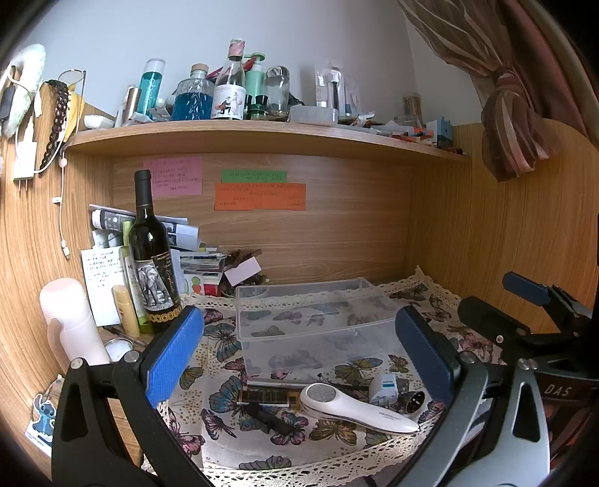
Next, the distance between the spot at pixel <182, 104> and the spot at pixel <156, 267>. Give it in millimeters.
Around 244 mm.
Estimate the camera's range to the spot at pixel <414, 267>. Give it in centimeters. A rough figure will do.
59 cm.
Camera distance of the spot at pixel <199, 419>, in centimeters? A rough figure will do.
19 cm or so.
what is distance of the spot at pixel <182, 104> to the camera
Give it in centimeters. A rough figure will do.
The spot at pixel <182, 104> sits about 26 cm away.
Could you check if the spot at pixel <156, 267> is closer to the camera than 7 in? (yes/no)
No
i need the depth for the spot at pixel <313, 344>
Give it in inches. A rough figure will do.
11 in from the camera.
